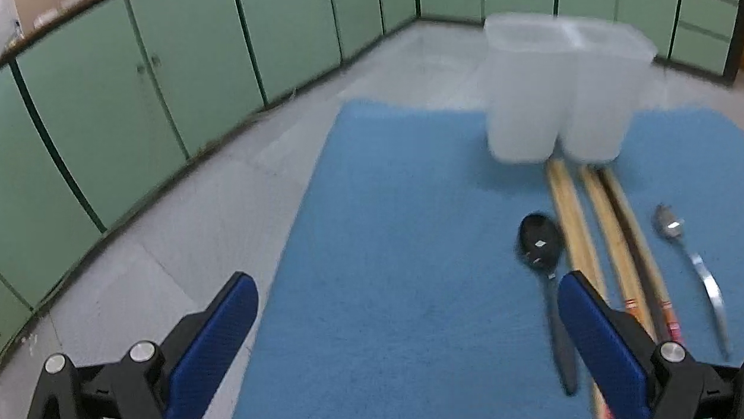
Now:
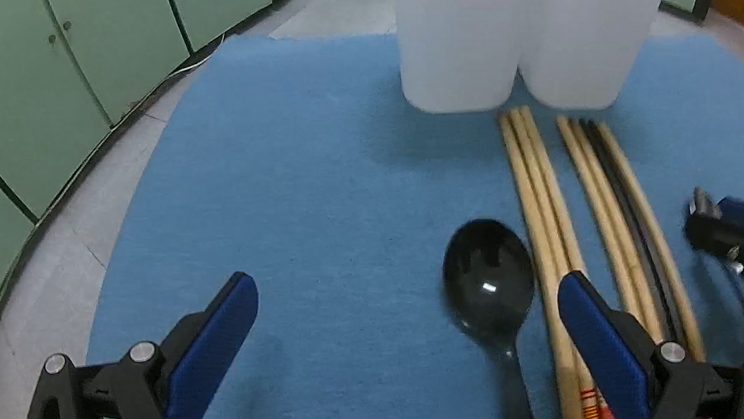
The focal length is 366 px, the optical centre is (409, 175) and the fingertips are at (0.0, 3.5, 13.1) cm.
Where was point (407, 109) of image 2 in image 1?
[490, 160]
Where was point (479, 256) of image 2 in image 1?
[532, 228]
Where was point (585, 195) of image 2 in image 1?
[596, 216]
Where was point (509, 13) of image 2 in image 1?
[554, 106]
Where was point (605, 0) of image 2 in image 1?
[609, 98]
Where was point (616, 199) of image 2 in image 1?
[615, 218]
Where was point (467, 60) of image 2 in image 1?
[530, 132]
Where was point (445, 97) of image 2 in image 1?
[516, 153]
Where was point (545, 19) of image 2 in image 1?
[574, 108]
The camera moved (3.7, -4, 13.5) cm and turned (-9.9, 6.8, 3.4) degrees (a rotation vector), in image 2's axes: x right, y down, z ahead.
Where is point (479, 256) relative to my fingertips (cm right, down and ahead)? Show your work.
Match in image 1: (532, 228)
Lens distortion: small
With the camera's turn undone = (532, 228) rotated by (9.9, -6.8, -3.4) degrees = (485, 158)
Parallax in y = 158 - 256 = -98 px
Pixels from centre = 158 - 175 = -17 px
Depth = (focal length * move down - pixels from centre * move ahead) / parallax = (366 * (-4) - (-17) * 13.5) / (-98) = (-1464 - (-229.5)) / (-98) = -1234.5 / (-98) = 12.6 cm
Right of the camera = (x - centre x) * depth / focal length = (479 - 409) * 12.6 / 366 = 2.4 cm
Down from the camera = (y - centre y) * depth / focal length = (256 - 175) * 12.6 / 366 = 2.8 cm
From the fingertips = (right, down, depth) - fingertips = (2.4, 2.8, 12.6) - (0.0, 3.5, 13.1) = (2.4, -0.7, -0.5) cm
Between the fingers? maybe
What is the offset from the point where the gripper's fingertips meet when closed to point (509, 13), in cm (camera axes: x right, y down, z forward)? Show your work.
Match in image 1: (554, 106)
Lens distortion: too large to triangulate
Depth: about 15.2 cm
Right of the camera: about 4.6 cm
Down from the camera: about -7.5 cm
From the fingertips = (right, down, depth) - fingertips = (4.6, -7.5, 15.2) - (0.0, 3.5, 13.1) = (4.6, -11.0, 2.1) cm
Between the fingers? no
